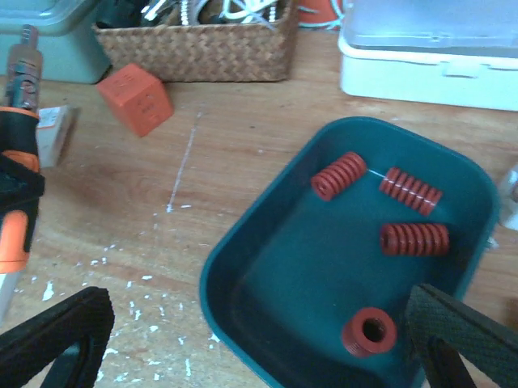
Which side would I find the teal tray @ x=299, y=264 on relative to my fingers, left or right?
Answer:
right
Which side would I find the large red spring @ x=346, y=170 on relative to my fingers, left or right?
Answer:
right
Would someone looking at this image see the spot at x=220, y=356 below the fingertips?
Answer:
yes
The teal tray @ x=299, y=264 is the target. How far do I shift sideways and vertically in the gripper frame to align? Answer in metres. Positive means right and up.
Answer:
[0.037, -0.123]
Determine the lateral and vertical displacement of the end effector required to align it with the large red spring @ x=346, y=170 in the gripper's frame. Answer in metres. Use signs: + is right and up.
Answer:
[0.087, -0.053]
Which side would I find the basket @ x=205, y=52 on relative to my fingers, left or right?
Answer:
left
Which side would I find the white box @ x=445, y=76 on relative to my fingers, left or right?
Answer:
right
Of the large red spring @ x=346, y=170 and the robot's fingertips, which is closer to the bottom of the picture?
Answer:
the robot's fingertips
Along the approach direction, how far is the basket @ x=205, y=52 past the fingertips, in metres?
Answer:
0.375
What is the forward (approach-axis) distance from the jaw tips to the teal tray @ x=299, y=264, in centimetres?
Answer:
16.5
